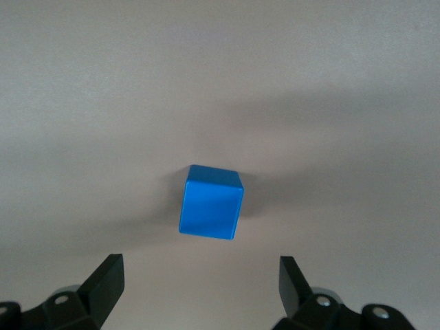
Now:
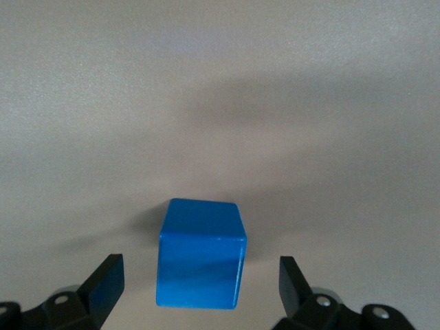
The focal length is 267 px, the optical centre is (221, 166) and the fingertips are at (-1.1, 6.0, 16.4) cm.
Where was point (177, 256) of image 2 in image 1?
[196, 196]
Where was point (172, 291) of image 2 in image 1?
[191, 221]
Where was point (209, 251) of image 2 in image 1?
[218, 195]
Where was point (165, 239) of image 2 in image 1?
[188, 184]
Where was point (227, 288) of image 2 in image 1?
[228, 223]
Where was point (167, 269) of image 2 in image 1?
[189, 205]
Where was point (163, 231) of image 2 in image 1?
[187, 180]
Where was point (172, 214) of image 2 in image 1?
[192, 171]
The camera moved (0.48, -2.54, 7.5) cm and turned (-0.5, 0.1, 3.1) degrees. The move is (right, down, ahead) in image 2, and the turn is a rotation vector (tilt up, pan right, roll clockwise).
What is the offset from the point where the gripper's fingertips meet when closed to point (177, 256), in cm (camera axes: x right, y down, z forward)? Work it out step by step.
Match in image 1: (196, 196)
Lens distortion: small
Corrected for the turn = (196, 196) rotated by (0.5, -0.1, -3.1) degrees = (197, 195)
Shift in y = 195 - 256 = -61 px
Pixels from centre = 195 - 166 = 29 px
Depth = (focal length · move down - pixels from centre · move ahead) / shift = (267 · (-2.54) - 29 · 7.5) / (-61) = (-678.18 - 217.5) / (-61) = -895.68 / (-61) = 14.7 cm
Right of the camera = (x - centre x) · depth / focal length = (177 - 221) · 14.7 / 267 = -2.4 cm
Down from the camera = (y - centre y) · depth / focal length = (256 - 166) · 14.7 / 267 = 5.0 cm
Offset = (right, down, depth) - fingertips = (-2.4, 5.0, 14.7) - (-1.1, 6.0, 16.4) = (-1.3, -1.0, -1.7) cm
Between the fingers? maybe
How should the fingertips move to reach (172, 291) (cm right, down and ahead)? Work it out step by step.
Match in image 1: (191, 221)
Lens distortion: small
Corrected for the turn = (191, 221) rotated by (0.5, -0.1, -3.1) degrees = (194, 220)
Shift in y = 220 - 291 = -71 px
Pixels from centre = 220 - 166 = 54 px
Depth = (focal length · move down - pixels from centre · move ahead) / shift = (267 · (-2.54) - 54 · 7.5) / (-71) = (-678.18 - 405) / (-71) = -1083.18 / (-71) = 15.3 cm
Right of the camera = (x - centre x) · depth / focal length = (172 - 221) · 15.3 / 267 = -2.8 cm
Down from the camera = (y - centre y) · depth / focal length = (291 - 166) · 15.3 / 267 = 7.2 cm
Offset = (right, down, depth) - fingertips = (-2.8, 7.2, 15.3) - (-1.1, 6.0, 16.4) = (-1.7, 1.2, -1.1) cm
Between the fingers? maybe
